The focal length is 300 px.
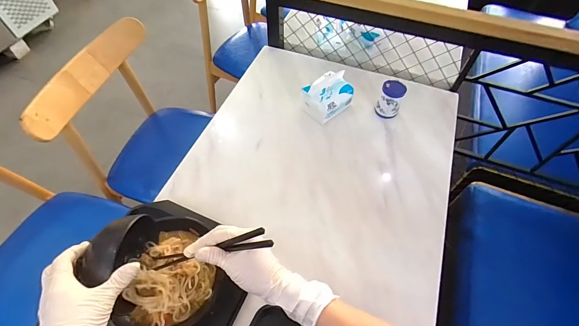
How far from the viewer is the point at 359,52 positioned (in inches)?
34.74

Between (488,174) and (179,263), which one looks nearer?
(179,263)

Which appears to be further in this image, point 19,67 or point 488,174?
point 19,67

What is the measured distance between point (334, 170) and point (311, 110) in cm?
17.6

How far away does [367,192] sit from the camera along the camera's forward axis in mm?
659

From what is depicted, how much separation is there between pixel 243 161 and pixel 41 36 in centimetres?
235.3

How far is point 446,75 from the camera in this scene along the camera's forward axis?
0.822 m

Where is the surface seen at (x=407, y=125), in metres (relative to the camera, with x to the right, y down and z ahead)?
(0.304, -0.097, 0.764)

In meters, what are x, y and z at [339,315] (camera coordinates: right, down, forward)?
(0.056, 0.170, 0.332)

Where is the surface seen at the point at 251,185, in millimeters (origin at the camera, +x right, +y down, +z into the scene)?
(-84, 50, 663)

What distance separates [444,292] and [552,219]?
1.580 ft

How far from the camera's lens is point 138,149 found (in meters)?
1.121

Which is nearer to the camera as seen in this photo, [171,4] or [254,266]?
[254,266]

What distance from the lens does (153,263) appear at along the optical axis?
0.478 m

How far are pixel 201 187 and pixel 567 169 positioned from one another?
1030 millimetres

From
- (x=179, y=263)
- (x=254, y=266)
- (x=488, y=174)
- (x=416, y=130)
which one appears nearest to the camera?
(x=254, y=266)

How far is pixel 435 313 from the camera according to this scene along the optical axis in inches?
20.72

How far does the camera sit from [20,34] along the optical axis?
1985 mm

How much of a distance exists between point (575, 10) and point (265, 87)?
184.4 cm

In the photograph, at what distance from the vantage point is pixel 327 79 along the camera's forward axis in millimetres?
755

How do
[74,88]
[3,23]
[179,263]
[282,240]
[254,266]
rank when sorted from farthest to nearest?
[3,23]
[74,88]
[282,240]
[179,263]
[254,266]

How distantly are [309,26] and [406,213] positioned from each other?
0.600 metres

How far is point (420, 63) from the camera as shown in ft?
2.716
